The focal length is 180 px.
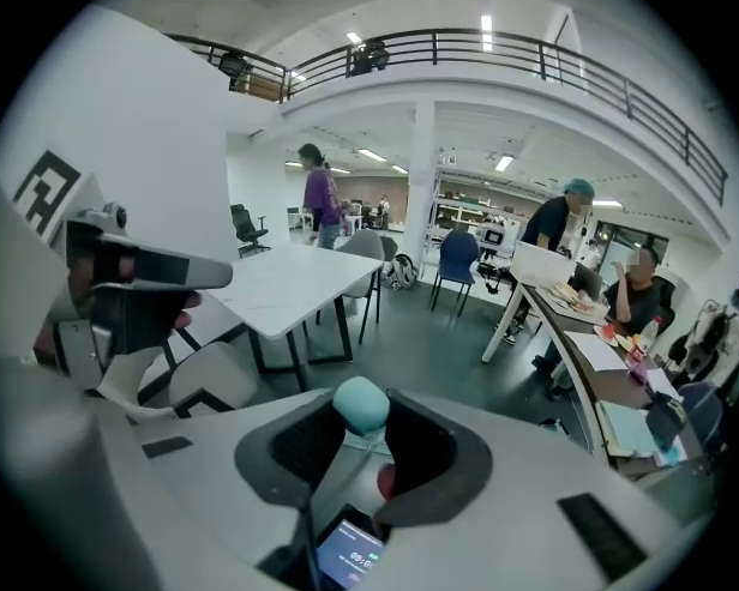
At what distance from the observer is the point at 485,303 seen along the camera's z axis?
6.925ft

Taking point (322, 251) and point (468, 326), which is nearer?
point (322, 251)

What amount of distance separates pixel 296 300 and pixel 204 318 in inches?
46.17

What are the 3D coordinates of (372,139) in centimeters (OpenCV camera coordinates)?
(5.5, -329.4, 315.3)

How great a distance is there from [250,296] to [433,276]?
2563mm

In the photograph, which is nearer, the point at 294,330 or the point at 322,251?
the point at 322,251

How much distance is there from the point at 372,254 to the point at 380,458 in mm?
1340

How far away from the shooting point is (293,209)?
4654 mm

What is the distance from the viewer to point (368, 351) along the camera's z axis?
4.431ft

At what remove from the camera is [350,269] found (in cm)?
80.8

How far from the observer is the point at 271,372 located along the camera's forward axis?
1081mm

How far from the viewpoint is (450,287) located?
2417mm

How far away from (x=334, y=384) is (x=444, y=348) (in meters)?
0.934

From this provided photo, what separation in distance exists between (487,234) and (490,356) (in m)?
1.520

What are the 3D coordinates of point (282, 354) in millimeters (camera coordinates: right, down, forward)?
(-655, 440, 1253)

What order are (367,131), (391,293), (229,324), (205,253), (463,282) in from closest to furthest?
(205,253), (229,324), (463,282), (391,293), (367,131)

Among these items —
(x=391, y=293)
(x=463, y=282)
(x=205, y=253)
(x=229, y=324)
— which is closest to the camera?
(x=205, y=253)

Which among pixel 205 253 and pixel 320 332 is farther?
pixel 320 332

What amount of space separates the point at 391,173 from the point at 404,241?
338.0 cm

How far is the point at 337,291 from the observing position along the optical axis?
0.623 meters

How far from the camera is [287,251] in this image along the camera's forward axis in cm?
102.0

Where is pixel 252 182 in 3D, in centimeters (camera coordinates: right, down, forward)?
(-233.4, -226.2, 293.4)

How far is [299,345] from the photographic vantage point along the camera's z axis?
1.330 meters
